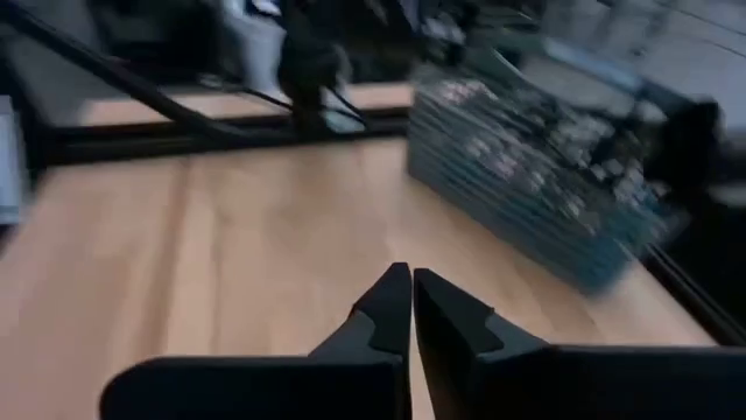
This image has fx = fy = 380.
Test: the basket width greater than 11 cm? (Y/N)

Y

So how far away from us is the basket in this picture, in cm?

Along the camera's viewing axis, the basket is 38 cm out.

length the basket please
Answer in cm.

At full length, the basket measures close to 31 cm.

